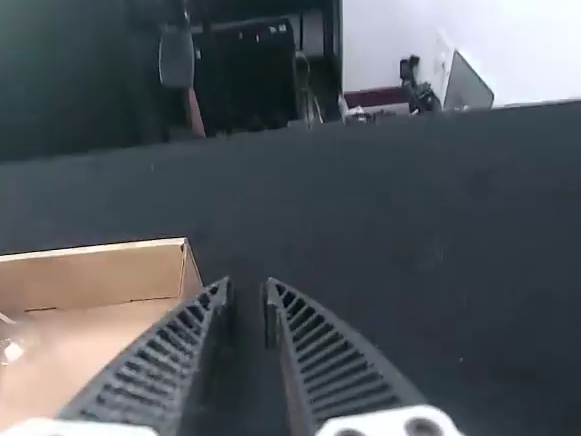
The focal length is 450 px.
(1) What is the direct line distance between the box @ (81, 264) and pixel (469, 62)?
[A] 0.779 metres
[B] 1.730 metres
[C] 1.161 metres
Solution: C
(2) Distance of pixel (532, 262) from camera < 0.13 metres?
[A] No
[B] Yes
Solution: A
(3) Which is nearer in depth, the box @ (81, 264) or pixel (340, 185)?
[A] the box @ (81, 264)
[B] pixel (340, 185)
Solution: A
